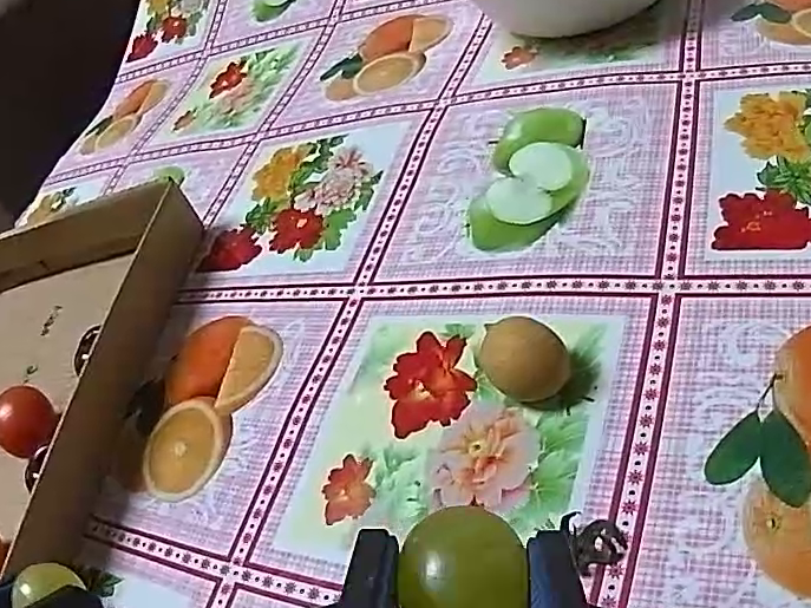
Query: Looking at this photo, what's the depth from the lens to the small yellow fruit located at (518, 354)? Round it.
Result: 21 cm.
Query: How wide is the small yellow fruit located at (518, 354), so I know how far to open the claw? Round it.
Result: 3 cm.
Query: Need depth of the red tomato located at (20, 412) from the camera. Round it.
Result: 28 cm.
